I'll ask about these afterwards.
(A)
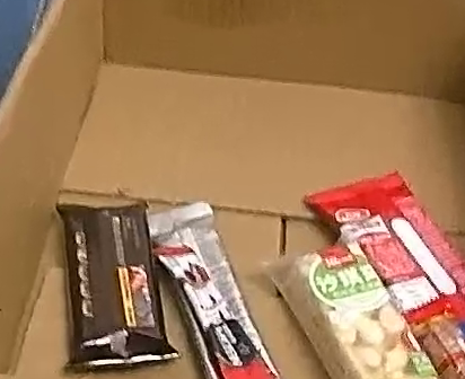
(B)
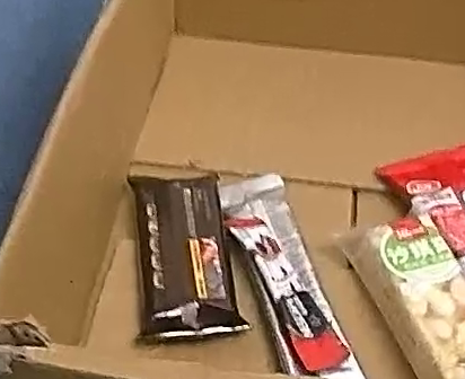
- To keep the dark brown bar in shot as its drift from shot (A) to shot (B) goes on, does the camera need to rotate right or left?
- Right.
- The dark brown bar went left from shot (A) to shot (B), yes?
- No.
